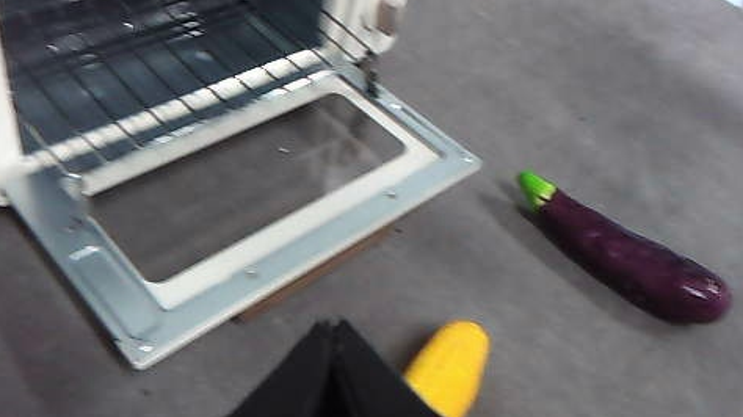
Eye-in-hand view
**Question:** Please compute the straight-line distance between the green stem cap seen at (x=536, y=188) and the eggplant seen at (x=659, y=279).
(A) 107 mm (B) 76 mm
**Answer:** A

**Question:** The eggplant seen at (x=659, y=279) width?
(A) 153 mm (B) 80 mm (C) 41 mm
**Answer:** C

